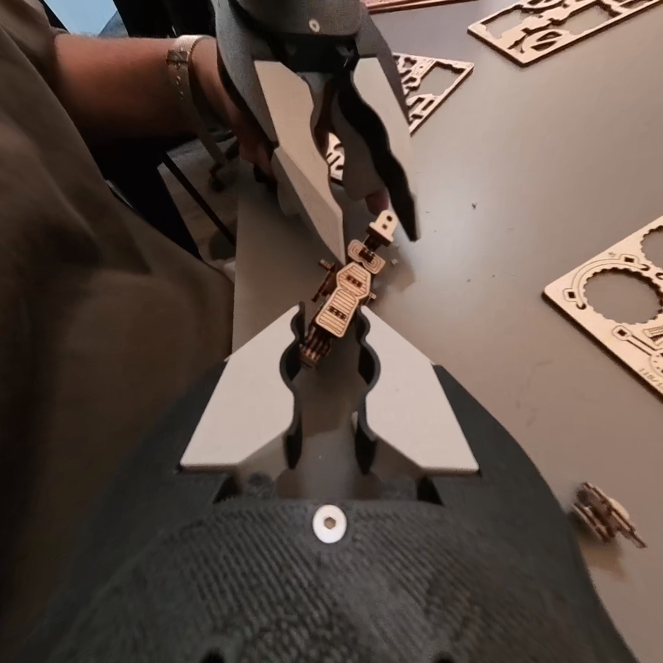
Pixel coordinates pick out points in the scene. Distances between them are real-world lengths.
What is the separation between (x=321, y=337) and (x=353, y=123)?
0.426ft

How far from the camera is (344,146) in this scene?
7.30 inches

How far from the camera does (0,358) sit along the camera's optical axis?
0.392 ft

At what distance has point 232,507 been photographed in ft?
0.170

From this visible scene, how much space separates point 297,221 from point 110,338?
6.02 inches

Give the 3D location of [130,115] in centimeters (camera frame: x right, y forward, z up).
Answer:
(-18.6, 25.6, 19.9)

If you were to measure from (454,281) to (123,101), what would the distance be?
1.063ft

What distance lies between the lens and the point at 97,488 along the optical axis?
5.18 inches

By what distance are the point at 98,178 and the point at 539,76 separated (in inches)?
14.44

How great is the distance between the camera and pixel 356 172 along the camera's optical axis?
0.189 metres

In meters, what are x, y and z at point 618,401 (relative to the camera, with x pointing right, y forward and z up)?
(0.135, 0.130, -0.033)

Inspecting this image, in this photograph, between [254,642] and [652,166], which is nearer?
[254,642]

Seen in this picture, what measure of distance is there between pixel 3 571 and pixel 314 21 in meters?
0.272

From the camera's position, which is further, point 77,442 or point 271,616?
point 77,442

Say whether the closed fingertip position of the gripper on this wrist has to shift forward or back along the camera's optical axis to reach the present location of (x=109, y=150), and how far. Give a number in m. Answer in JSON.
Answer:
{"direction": "forward", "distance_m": 0.143}

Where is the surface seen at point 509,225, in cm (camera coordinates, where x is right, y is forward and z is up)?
(11.6, 18.1, 6.9)

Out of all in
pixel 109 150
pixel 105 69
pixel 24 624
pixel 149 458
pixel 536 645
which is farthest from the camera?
pixel 109 150

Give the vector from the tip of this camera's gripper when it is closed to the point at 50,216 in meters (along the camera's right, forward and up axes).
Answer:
(-0.170, 0.016, 0.055)

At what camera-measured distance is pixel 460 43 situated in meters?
0.271

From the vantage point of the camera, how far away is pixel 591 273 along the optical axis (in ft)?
0.502

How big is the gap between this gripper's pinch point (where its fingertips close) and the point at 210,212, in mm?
1178

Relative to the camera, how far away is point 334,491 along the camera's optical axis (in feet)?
0.468

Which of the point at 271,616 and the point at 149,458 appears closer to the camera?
the point at 271,616

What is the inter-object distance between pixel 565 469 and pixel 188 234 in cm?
48.9

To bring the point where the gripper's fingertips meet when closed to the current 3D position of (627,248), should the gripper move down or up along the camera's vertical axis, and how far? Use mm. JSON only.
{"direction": "up", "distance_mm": 31}

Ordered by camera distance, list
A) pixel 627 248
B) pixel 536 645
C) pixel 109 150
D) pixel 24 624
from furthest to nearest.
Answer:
1. pixel 109 150
2. pixel 627 248
3. pixel 24 624
4. pixel 536 645

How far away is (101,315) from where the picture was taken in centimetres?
17.1
